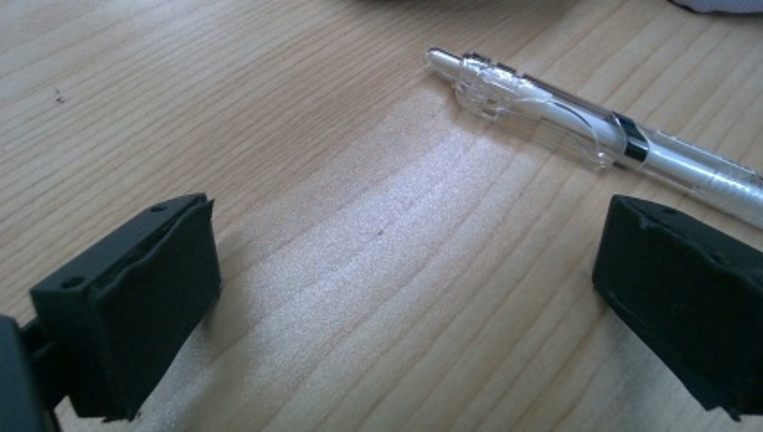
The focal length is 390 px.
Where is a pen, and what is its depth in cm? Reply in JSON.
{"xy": [506, 96], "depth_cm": 11.0}
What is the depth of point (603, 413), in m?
0.084
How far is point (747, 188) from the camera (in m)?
0.098
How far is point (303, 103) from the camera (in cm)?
11.7
